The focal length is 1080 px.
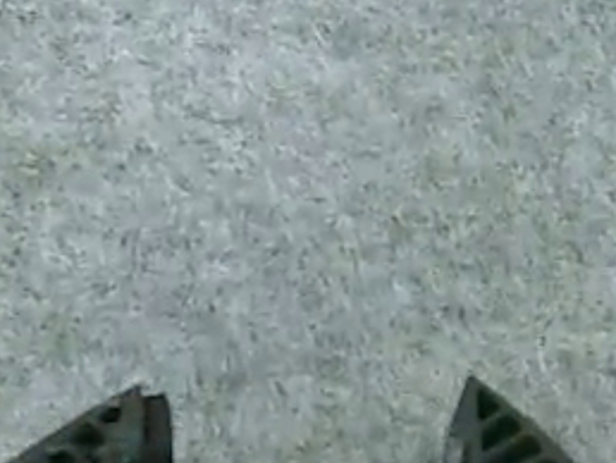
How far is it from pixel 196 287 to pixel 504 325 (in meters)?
0.061

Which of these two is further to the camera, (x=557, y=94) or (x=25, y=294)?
(x=557, y=94)

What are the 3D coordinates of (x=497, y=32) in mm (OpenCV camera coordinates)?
(41, -43, 242)

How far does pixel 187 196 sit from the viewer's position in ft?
0.712

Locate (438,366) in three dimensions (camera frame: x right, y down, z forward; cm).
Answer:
(2.5, 2.6, 20.9)

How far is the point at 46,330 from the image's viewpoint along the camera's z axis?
0.665ft

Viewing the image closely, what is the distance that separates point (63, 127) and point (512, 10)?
0.334 feet

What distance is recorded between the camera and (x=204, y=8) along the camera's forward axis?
235 mm

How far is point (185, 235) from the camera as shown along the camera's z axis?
214mm

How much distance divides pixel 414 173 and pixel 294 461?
66 millimetres

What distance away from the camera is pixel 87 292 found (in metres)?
0.207

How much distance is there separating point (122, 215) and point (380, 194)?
0.053m

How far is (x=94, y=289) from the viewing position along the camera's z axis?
0.679ft

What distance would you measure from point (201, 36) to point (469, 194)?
0.215ft

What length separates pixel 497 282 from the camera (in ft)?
0.716

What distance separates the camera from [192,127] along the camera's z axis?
223 mm

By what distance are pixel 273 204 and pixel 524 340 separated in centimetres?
5.6

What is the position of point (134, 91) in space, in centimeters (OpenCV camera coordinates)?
(-3.6, -2.9, 22.5)

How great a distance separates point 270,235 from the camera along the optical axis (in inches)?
8.51
